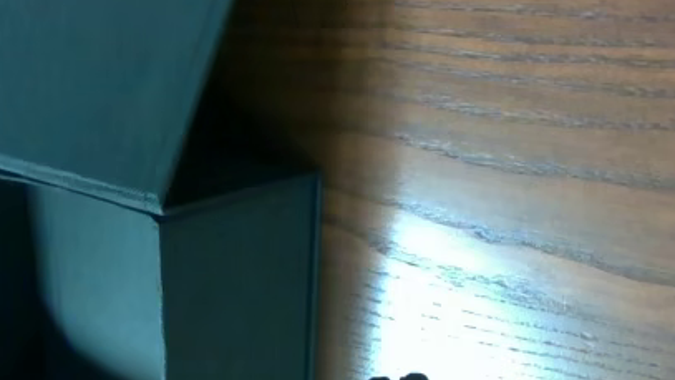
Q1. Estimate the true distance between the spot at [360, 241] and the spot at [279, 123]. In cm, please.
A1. 5.8 cm

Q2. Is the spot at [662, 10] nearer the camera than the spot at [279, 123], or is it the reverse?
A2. the spot at [662, 10]

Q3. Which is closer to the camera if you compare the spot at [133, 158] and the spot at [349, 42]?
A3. the spot at [133, 158]

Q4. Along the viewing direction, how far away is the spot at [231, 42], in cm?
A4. 22.9 cm

